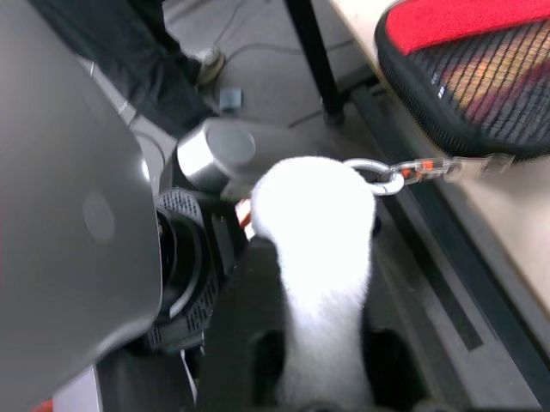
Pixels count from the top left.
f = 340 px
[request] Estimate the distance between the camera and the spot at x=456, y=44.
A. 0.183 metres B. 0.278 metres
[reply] A
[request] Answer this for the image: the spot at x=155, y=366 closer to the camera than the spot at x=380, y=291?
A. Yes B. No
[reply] B
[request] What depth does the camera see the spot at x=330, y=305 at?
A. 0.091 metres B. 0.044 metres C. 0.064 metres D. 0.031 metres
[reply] C
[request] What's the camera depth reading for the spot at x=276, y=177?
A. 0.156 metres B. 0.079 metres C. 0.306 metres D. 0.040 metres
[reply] B
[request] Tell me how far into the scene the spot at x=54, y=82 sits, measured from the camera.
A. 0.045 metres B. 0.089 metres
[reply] B
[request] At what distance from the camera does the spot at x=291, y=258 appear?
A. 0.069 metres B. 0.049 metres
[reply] A
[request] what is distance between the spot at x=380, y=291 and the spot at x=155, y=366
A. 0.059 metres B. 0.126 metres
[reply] B
